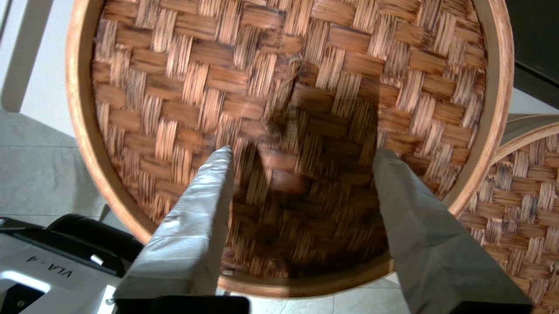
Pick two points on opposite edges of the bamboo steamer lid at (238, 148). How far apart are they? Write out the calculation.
Real size ~ 25.0 cm
Endpoints: (81, 148), (494, 148)
Size in pixels = 494 - 81 = 413 px
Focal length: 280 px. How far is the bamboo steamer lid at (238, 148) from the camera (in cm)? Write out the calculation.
Depth = focal length * real size / size in pixels = 280 * 25.0 / 413 = 16.9 cm
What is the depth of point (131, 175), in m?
0.189
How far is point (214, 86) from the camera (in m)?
0.169
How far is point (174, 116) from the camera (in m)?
0.174
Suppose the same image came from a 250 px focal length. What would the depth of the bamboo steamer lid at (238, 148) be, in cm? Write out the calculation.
Depth = focal length * real size / size in pixels = 250 * 25.0 / 413 = 15.1 cm
